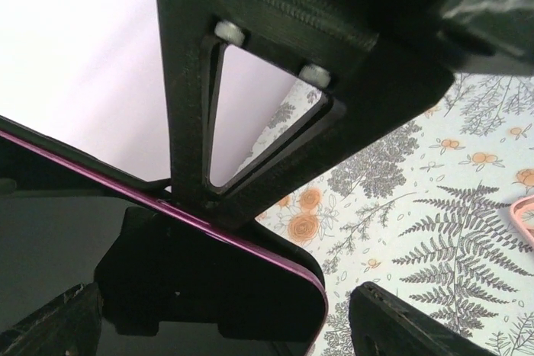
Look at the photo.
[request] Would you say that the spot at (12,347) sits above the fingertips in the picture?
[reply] no
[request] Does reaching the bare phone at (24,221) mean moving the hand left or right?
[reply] left
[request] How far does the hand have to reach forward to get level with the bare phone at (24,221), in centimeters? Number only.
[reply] 1.2
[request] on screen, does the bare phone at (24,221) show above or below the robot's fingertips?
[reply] above
